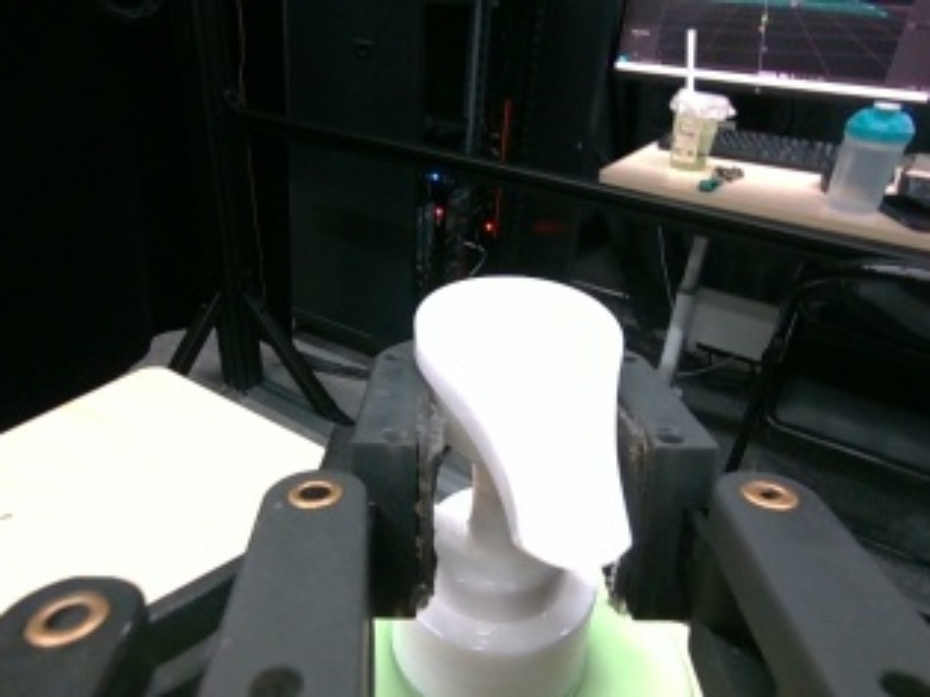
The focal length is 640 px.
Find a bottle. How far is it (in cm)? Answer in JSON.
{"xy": [881, 128], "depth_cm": 93.1}
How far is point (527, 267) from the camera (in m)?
2.13
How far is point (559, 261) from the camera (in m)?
2.08
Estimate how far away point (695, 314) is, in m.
1.60
